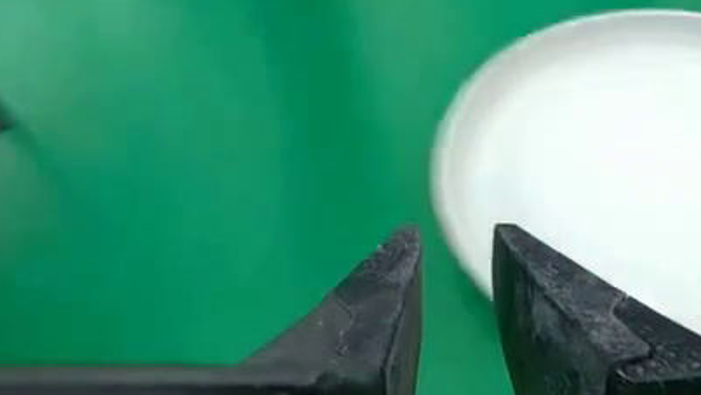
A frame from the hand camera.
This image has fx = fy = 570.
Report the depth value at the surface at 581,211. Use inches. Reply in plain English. It's about 10.3 inches away.
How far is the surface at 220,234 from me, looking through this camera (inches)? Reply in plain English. The surface at 220,234 sits about 12.1 inches away.
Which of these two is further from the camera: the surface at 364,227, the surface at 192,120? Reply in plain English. The surface at 192,120, it's more distant.
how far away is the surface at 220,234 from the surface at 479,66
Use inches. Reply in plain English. It comes to 7.0 inches.
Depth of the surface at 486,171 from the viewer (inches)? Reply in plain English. It's roughly 11.3 inches from the lens.
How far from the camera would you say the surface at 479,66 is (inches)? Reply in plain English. It's about 13.1 inches away.
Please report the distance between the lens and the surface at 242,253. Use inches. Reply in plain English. It's 11.7 inches away.
